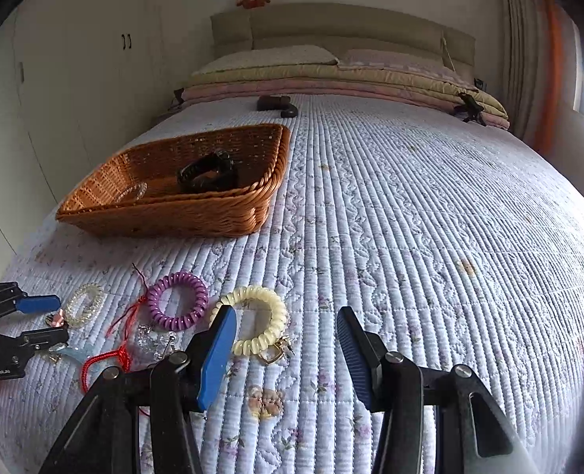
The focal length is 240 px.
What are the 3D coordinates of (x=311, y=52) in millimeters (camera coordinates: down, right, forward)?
(-894, 99, 926)

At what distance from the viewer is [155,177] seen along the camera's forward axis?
1.078ft

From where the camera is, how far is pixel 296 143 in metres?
0.42

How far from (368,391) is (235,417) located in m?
0.09

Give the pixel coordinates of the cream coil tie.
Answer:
[256, 320]

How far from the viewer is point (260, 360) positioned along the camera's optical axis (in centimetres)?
14.0

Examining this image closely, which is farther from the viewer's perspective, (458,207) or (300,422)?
(458,207)

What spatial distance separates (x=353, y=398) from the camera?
0.390 feet

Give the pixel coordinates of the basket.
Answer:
(179, 215)

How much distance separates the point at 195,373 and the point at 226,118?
698 mm

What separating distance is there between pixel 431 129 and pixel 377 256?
572mm

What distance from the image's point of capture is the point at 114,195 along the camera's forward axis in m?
0.29

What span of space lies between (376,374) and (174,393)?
66 mm

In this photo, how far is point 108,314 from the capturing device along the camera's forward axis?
163 mm

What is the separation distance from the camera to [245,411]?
114mm

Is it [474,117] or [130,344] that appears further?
[474,117]

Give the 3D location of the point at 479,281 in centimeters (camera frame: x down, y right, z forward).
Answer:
(3.9, 17.4, 17.4)

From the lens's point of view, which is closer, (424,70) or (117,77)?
(424,70)

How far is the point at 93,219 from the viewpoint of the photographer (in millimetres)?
185
